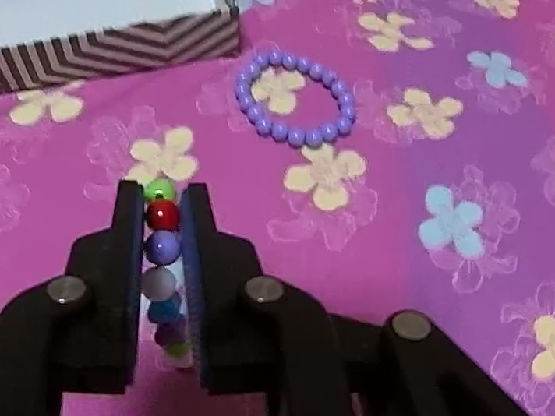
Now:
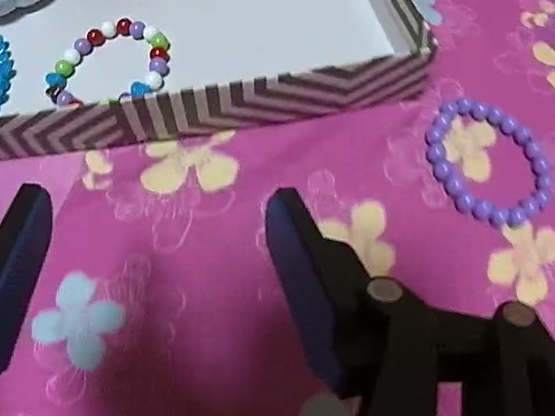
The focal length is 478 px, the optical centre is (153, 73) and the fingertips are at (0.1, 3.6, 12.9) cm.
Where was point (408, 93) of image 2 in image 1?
[224, 50]
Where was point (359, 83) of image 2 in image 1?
[174, 38]
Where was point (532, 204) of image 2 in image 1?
[330, 129]
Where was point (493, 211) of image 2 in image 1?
[289, 133]
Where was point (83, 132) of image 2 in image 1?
out of view
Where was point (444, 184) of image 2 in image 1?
[247, 114]
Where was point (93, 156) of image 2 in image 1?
out of view
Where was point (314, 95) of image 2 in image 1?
[139, 48]
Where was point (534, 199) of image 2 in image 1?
[333, 126]
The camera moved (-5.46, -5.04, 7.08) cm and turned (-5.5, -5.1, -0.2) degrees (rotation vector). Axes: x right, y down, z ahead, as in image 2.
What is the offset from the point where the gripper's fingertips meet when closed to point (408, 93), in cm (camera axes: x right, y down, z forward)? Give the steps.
Match in image 1: (224, 50)
Lens distortion: too large to triangulate
Depth by eye ≈ 20.7 cm
Right of the camera ≈ 12.3 cm
Down from the camera ≈ 1.0 cm
Offset = (right, down, depth) − fingertips = (12.3, 1.0, 20.7) − (0.1, 3.6, 12.9) = (12.2, -2.6, 7.8) cm
Between the fingers? no
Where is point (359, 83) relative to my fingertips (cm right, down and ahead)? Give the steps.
Match in image 1: (174, 38)
Lens distortion: too large to triangulate
Depth by eye ≈ 19.7 cm
Right of the camera ≈ 9.1 cm
Down from the camera ≈ 0.5 cm
Offset = (right, down, depth) − fingertips = (9.1, 0.5, 19.7) − (0.1, 3.6, 12.9) = (9.0, -3.1, 6.8) cm
Between the fingers? no
